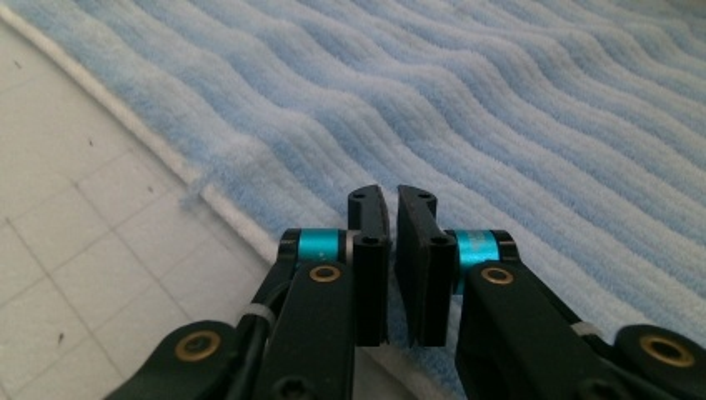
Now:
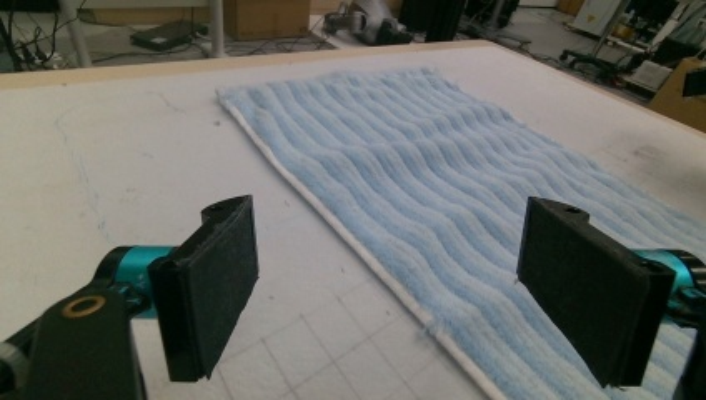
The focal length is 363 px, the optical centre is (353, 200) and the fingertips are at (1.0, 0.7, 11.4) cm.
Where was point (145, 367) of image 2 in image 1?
out of view
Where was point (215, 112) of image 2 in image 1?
out of view
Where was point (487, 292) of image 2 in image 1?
[290, 121]
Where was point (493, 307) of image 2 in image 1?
[293, 142]
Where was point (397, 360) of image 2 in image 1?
[153, 251]
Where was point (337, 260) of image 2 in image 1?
[86, 132]
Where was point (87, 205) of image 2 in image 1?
out of view
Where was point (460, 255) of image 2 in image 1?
[270, 86]
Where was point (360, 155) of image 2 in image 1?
out of view
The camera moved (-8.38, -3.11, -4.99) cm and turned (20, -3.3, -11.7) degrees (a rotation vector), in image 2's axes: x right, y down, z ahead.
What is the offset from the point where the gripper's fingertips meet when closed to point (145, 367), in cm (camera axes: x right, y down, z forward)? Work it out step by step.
Same point in image 1: out of view, so can't triangulate
Depth: about 13.4 cm
Right of the camera: about -7.8 cm
Down from the camera: about 6.3 cm
Offset = (right, down, depth) - fingertips = (-7.8, 6.3, 13.4) - (1.0, 0.7, 11.4) = (-8.8, 5.6, 2.0) cm
Between the fingers? no
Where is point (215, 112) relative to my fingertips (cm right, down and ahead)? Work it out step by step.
Same point in image 1: out of view, so can't triangulate
Depth: about 28.5 cm
Right of the camera = (x - centre x) * depth / focal length = (215 - 353) * 28.5 / 363 = -10.8 cm
Down from the camera = (y - centre y) * depth / focal length = (112 - 200) * 28.5 / 363 = -6.9 cm
Offset = (right, down, depth) - fingertips = (-10.8, -6.9, 28.5) - (1.0, 0.7, 11.4) = (-11.8, -7.6, 17.1) cm
Between the fingers? no
